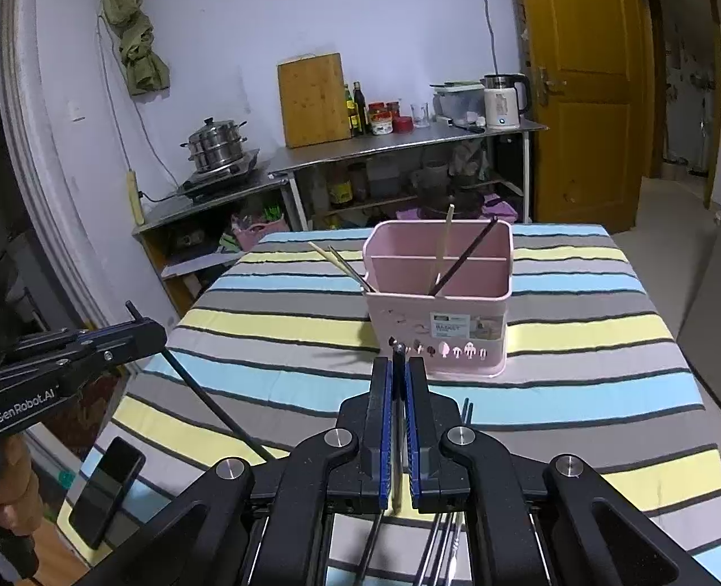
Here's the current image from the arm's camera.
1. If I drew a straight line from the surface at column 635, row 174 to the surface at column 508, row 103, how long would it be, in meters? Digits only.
1.093
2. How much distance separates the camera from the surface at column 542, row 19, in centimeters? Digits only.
102.8
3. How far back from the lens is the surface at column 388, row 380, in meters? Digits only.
0.105
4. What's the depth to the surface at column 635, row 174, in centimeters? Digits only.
149.9
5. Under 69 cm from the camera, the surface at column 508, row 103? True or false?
false
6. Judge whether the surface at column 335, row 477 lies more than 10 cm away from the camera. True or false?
false
